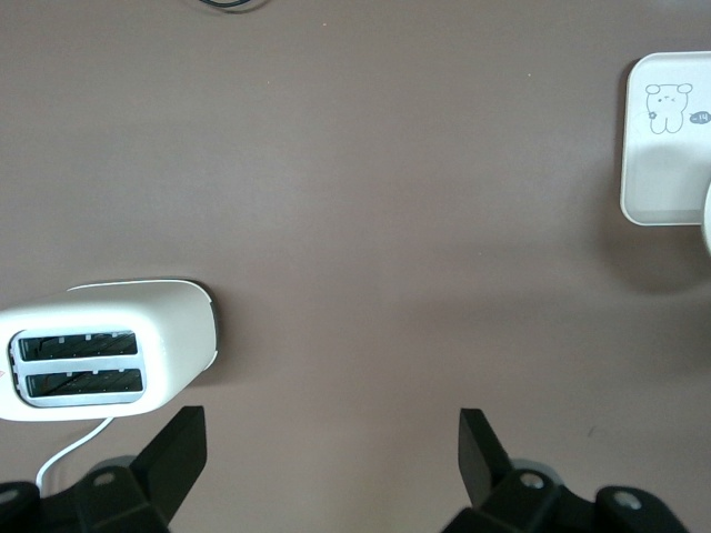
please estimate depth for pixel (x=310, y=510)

The depth is 25.7in.

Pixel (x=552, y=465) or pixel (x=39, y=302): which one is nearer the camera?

Going with pixel (x=39, y=302).

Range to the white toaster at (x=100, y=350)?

That's 19.1in.

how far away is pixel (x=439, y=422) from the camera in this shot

Around 24.8in.

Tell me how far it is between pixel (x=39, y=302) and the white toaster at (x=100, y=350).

It's about 3.9in.

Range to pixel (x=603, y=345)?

Depth: 24.1in.

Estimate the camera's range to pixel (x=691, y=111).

I'd estimate 22.3in.

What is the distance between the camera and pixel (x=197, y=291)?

23.2in or so.

